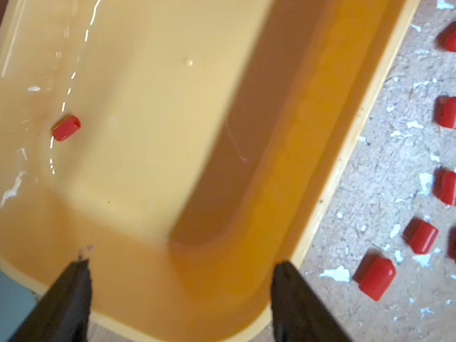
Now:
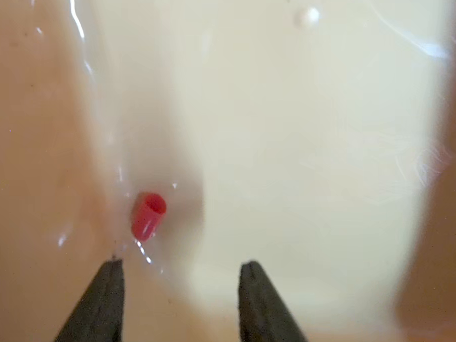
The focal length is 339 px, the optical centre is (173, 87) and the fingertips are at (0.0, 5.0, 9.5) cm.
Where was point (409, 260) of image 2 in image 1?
[184, 206]
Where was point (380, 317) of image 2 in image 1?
[160, 236]
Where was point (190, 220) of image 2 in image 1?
[85, 144]
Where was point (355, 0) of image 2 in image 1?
[206, 64]
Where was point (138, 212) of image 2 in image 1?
[56, 128]
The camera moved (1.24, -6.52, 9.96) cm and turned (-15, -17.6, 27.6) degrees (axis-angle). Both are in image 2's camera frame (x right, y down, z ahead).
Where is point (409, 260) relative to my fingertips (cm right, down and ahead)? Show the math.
Match in image 1: (184, 206)
Lens distortion: small
With the camera's turn undone = (184, 206) rotated by (15, 17.6, -27.6) degrees = (322, 77)
Parallax in y = 77 - 260 = -183 px
Pixels from centre = 77 - 87 = -10 px
Depth = (focal length * move down - pixels from centre * move ahead) / parallax = (339 * (-6.52) - (-10) * 9.96) / (-183) = (-2210.28 - (-99.6)) / (-183) = -2110.68 / (-183) = 11.5 cm
Right of the camera ≈ 8.0 cm
Down from the camera ≈ 5.5 cm
From the fingertips = (right, down, depth) - fingertips = (8.0, 5.5, 11.5) - (0.0, 5.0, 9.5) = (8.0, 0.5, 2.0) cm
Between the fingers? no
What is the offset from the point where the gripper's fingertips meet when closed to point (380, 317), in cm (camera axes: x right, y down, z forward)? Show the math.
Match in image 1: (160, 236)
Lens distortion: small
With the camera's turn undone = (160, 236) rotated by (15, 17.6, -27.6) degrees = (310, 112)
Parallax in y = 112 - 317 = -205 px
Pixels from centre = 112 - 87 = 25 px
Depth = (focal length * move down - pixels from centre * move ahead) / parallax = (339 * (-6.52) - 25 * 9.96) / (-205) = (-2210.28 - 249) / (-205) = -2459.28 / (-205) = 12.0 cm
Right of the camera ≈ 7.3 cm
Down from the camera ≈ 7.7 cm
From the fingertips = (right, down, depth) - fingertips = (7.3, 7.7, 12.0) - (0.0, 5.0, 9.5) = (7.3, 2.7, 2.5) cm
Between the fingers? no
